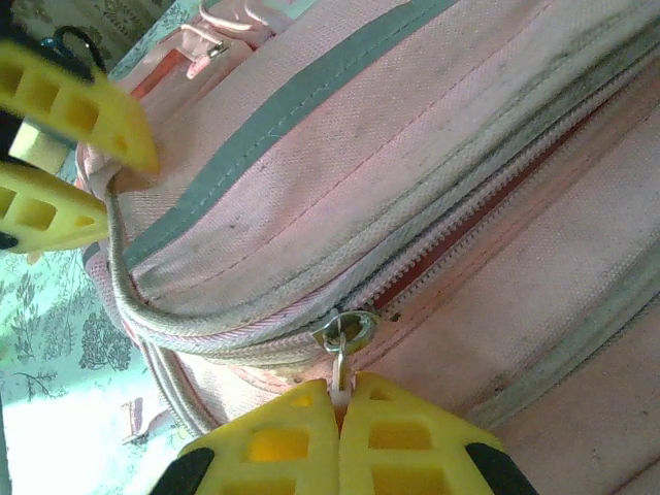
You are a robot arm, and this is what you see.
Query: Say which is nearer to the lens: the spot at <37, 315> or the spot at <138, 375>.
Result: the spot at <138, 375>
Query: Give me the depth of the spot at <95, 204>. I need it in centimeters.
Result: 14.4 cm
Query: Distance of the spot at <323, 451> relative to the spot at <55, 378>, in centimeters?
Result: 34.7 cm
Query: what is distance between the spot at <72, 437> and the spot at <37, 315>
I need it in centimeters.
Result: 14.1 cm
